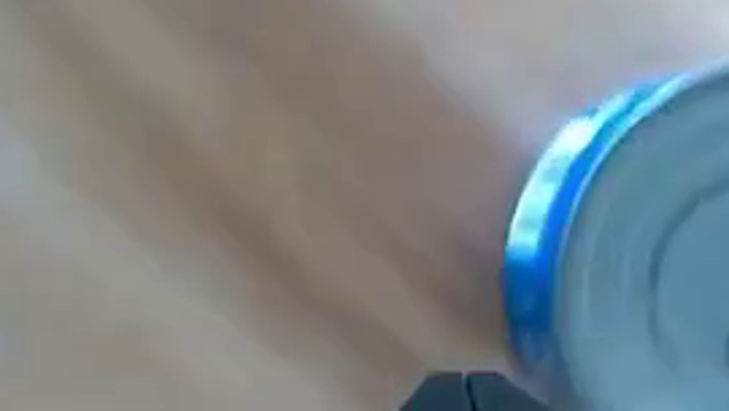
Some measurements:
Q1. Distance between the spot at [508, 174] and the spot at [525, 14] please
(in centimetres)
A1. Roughly 3.4 cm.

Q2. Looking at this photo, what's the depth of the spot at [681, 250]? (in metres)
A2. Roughly 0.161 m.

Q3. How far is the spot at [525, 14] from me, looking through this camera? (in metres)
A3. Roughly 0.187 m.

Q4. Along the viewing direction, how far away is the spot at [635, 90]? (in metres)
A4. Roughly 0.182 m.

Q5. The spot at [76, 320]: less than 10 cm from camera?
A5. Nope.

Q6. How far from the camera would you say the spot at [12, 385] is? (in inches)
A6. Roughly 6.7 in.

